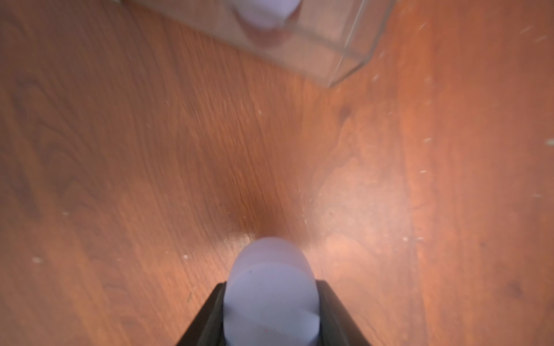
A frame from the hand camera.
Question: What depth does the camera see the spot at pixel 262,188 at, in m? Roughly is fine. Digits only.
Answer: 0.13

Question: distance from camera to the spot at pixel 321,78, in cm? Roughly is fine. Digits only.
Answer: 12

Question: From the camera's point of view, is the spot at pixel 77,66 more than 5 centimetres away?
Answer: Yes.

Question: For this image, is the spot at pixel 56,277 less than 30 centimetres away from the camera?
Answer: Yes.

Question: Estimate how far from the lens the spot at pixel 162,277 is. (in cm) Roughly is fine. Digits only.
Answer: 15

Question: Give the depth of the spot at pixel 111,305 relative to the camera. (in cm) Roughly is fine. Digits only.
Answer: 15

